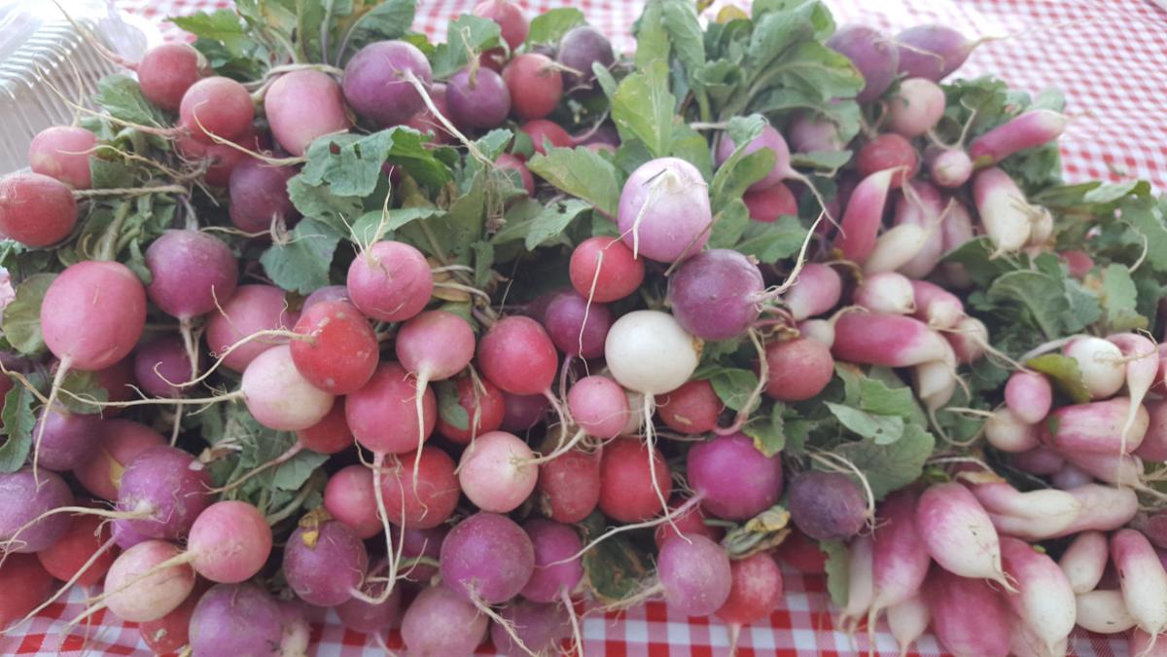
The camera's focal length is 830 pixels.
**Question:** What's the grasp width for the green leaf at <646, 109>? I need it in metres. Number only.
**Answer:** 0.034

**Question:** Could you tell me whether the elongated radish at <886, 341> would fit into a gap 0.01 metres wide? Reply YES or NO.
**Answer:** NO

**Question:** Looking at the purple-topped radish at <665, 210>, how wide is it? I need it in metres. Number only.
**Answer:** 0.037

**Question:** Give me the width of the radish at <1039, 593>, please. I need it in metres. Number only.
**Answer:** 0.025

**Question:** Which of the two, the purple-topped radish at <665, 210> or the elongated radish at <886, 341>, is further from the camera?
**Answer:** elongated radish

